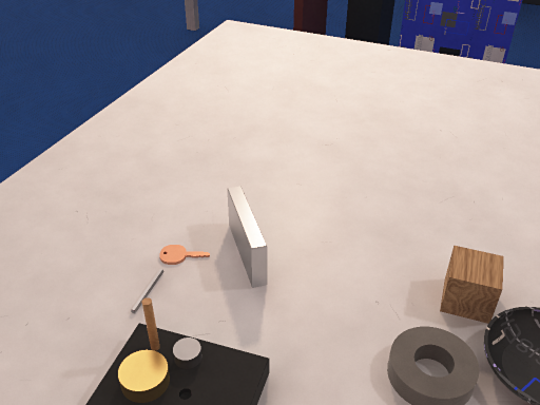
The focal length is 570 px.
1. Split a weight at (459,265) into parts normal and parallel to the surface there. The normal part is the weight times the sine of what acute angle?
90°
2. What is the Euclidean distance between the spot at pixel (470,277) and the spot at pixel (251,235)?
200 mm
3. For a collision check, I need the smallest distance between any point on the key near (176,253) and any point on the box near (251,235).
30 mm
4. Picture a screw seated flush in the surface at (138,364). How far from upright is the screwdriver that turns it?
0°
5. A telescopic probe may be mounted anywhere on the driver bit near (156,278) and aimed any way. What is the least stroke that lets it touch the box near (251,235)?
79 mm
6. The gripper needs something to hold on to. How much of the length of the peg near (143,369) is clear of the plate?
15 mm
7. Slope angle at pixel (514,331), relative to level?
40°
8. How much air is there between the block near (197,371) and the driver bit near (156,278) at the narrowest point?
30 mm
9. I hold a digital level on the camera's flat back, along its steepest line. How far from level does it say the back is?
52°
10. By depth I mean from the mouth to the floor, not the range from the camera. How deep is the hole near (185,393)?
5 mm
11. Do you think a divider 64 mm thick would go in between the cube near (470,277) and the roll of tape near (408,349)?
no
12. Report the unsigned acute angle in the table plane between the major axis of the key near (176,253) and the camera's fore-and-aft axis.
89°
